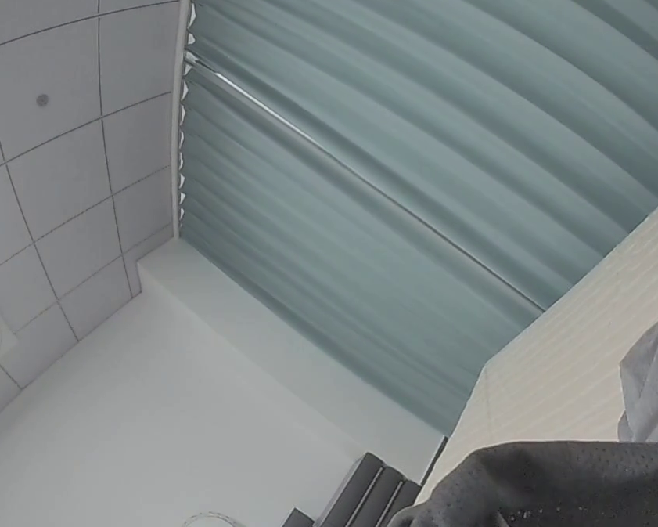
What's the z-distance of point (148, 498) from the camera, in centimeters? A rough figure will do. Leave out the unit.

267

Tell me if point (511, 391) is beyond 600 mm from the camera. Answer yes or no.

yes

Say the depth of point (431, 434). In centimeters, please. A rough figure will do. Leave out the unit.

296

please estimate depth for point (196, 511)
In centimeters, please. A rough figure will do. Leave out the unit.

267

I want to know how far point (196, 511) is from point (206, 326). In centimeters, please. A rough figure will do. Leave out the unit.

138

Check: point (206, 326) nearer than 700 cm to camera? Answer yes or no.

yes

